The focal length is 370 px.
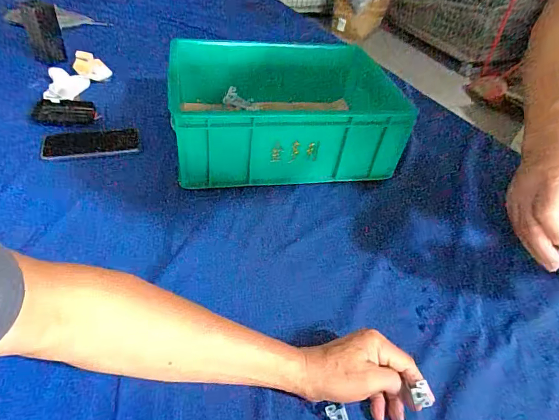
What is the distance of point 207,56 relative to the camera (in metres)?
0.784

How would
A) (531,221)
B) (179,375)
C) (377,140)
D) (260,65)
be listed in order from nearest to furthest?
(179,375), (531,221), (377,140), (260,65)

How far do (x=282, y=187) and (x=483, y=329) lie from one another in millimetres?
374

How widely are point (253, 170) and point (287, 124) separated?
0.107m

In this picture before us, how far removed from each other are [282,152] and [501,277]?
0.385 metres

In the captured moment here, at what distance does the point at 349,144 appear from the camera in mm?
641

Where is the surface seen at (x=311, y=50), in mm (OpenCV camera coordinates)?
(68, -341, 800)

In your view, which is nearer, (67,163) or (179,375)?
(179,375)

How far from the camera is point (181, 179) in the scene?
25.47 inches

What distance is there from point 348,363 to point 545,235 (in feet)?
0.862

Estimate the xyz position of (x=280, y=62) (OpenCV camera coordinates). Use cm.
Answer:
(0.2, -32.4, 82.3)

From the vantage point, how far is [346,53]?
818 mm

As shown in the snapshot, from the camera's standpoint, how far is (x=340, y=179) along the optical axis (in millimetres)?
691

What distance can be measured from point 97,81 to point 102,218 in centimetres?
44.4

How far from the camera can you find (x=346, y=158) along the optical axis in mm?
664

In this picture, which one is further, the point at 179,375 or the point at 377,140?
the point at 377,140

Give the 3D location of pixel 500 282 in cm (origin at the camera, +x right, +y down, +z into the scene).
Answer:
(32.4, 10.6, 54.9)

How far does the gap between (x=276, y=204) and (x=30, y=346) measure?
415mm

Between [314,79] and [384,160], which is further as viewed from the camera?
[314,79]

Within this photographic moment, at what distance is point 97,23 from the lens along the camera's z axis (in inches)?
42.94

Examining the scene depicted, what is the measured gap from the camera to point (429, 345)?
47.3 centimetres

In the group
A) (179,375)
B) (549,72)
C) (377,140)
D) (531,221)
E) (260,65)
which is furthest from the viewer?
(260,65)

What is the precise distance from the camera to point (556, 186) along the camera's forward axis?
0.400 metres
